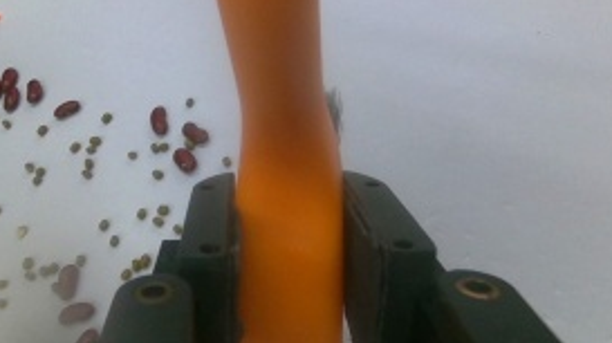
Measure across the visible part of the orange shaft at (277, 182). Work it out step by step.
Real size ≈ 2.0 cm
Edges: (239, 185), (339, 178)
Size in the image = √((339 - 239)² + (185 - 178)²) = 100 px
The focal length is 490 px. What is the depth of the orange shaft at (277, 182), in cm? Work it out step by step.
Distance from the camera = focal length × real size / size in the image = 490 × 2.0 / 100 = 9.8 cm
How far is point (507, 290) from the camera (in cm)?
6.9
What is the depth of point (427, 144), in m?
0.22
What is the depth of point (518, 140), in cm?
21.3
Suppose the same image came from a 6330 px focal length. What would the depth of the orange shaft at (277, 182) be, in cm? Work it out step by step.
Distance from the camera = focal length × real size / size in the image = 6330 × 2.0 / 100 = 126.6 cm
